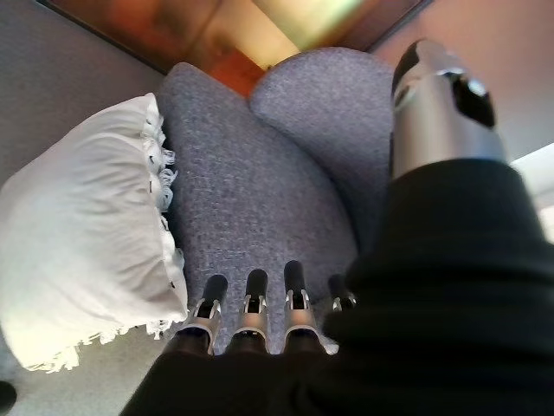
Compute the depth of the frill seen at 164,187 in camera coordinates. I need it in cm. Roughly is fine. Maybe 48 cm.
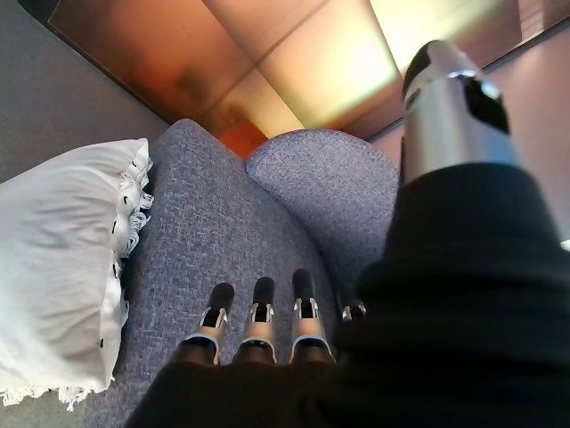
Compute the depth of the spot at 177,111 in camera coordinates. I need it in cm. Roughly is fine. Maybe 116 cm.
